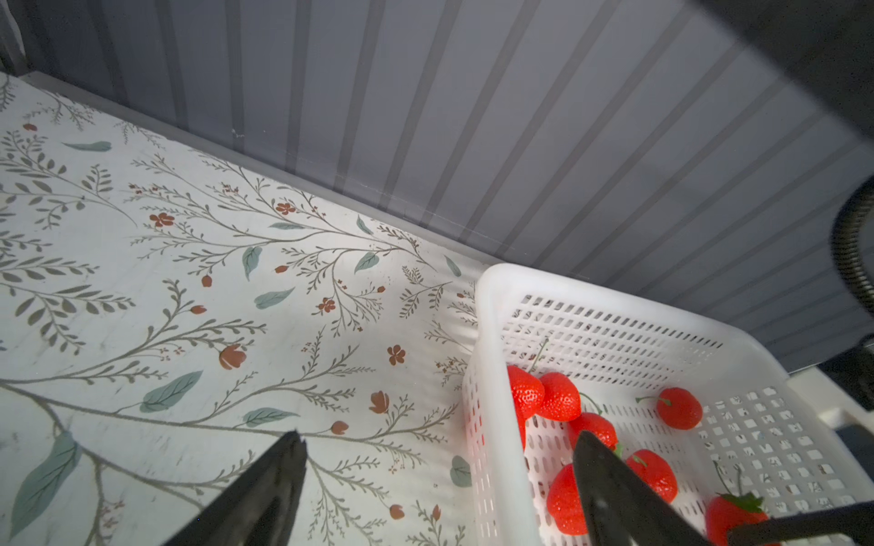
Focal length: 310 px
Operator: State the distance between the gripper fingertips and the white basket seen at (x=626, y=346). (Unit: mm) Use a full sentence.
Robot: Measured at the fingertips, my distance to the white basket seen at (x=626, y=346) is 258 mm.
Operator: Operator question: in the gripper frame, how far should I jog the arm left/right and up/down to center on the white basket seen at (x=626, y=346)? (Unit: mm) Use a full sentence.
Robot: The alignment correction needed for the white basket seen at (x=626, y=346) in the gripper's own frame is 176 mm to the right and 97 mm down.
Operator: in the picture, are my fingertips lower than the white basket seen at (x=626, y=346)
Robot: Yes.
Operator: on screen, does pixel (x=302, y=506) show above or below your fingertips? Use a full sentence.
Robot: Pixel (x=302, y=506) appears below the fingertips in the shot.
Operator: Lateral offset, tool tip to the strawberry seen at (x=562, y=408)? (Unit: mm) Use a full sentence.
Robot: The side offset from the fingertips to the strawberry seen at (x=562, y=408) works out to 105 mm to the right.
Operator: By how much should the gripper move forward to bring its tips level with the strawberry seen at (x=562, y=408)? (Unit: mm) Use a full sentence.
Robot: Looking down the gripper's axis, the fingertips are behind the strawberry seen at (x=562, y=408) by 117 mm.
